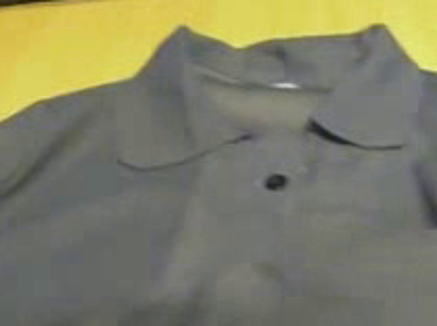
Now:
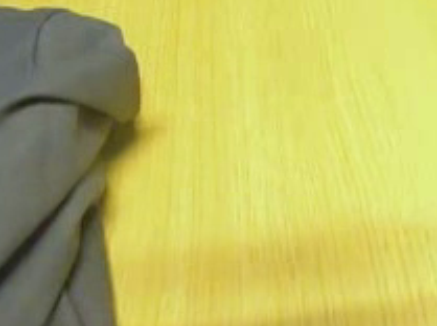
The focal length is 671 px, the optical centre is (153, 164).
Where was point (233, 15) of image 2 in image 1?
out of view
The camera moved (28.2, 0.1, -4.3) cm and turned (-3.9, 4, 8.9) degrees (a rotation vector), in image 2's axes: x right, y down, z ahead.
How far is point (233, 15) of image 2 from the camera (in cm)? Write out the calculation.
Same point in image 1: out of view, so can't triangulate
Depth by eye ≈ 45.4 cm
